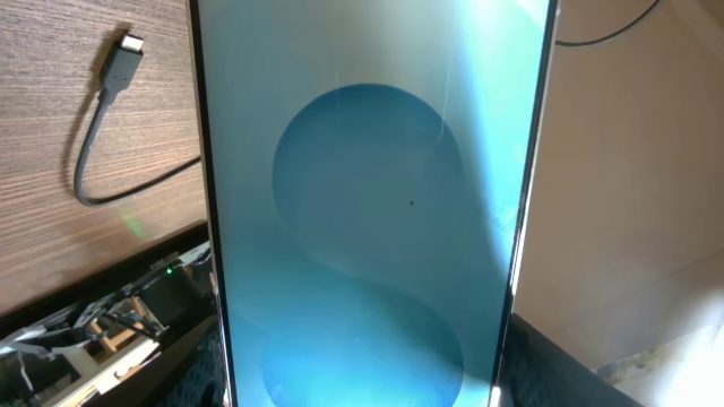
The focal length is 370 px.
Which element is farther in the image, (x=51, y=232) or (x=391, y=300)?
(x=51, y=232)

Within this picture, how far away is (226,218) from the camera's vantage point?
80 mm

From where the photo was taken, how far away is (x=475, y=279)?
0.083m

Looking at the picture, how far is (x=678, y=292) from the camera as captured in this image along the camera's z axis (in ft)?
2.473

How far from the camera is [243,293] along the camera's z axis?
8.5 centimetres

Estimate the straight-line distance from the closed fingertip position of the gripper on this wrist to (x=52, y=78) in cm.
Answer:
17.0

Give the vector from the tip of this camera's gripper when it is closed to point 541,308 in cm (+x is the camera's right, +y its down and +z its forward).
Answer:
(42.3, 21.1, 76.6)

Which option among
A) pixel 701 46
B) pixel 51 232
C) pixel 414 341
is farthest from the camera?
pixel 701 46

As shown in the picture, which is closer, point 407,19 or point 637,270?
point 407,19

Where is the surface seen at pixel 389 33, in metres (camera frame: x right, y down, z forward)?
(0.005, -0.032, 0.067)

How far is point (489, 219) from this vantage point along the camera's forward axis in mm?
79

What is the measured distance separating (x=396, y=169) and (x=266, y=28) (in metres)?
0.036

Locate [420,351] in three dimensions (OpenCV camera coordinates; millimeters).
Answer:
(14, 35, 88)

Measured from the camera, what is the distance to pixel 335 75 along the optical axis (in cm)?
7.0

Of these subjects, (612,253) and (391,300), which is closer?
(391,300)

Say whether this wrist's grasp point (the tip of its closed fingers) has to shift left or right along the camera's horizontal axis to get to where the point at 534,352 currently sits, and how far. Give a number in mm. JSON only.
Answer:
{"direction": "right", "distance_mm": 38}

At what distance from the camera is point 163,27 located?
175mm

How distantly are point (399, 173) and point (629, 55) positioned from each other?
2.586ft

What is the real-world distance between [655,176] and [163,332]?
870 mm

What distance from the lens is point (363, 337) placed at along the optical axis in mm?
87

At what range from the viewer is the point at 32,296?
32.6 centimetres

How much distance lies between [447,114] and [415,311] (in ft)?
0.146

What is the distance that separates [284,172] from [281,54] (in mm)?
23

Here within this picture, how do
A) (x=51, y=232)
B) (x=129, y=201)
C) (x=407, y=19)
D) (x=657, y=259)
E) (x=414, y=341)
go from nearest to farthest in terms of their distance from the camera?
(x=407, y=19) → (x=414, y=341) → (x=51, y=232) → (x=129, y=201) → (x=657, y=259)

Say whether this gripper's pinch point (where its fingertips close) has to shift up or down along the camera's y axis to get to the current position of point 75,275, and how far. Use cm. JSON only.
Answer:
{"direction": "down", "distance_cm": 3.5}

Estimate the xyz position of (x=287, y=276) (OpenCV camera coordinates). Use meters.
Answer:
(-0.017, 0.016, 0.083)

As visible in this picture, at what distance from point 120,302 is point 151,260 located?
0.182ft
